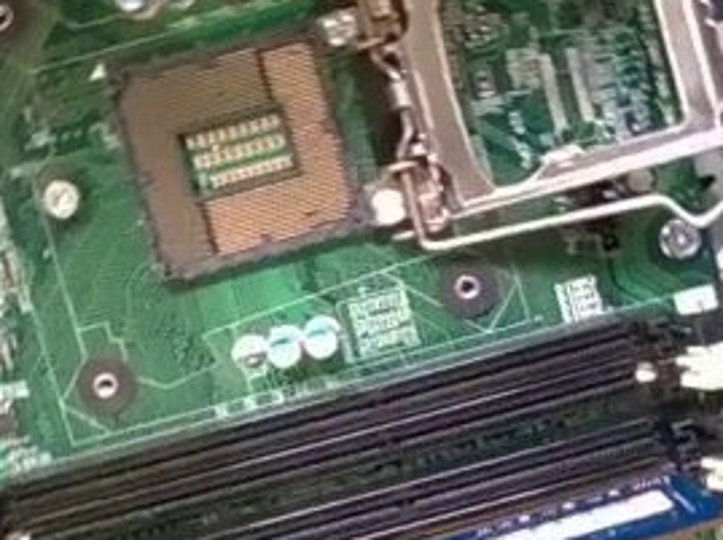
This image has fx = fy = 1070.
Q: In a horizontally flipped copy of this image, which side of the ram would the open processor socket be on, right or left?
A: Right.
Q: To make the open processor socket bump the ram by a sideways shove, should the shove go leftward or rightward, as the camera sees it?
A: Rightward.
Q: If the items were listed from top to bottom as they appear in the image, would the open processor socket come before the ram?
A: Yes.
